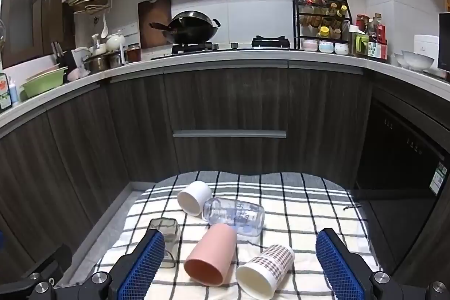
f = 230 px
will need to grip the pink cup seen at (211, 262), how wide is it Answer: roughly 0.068 m
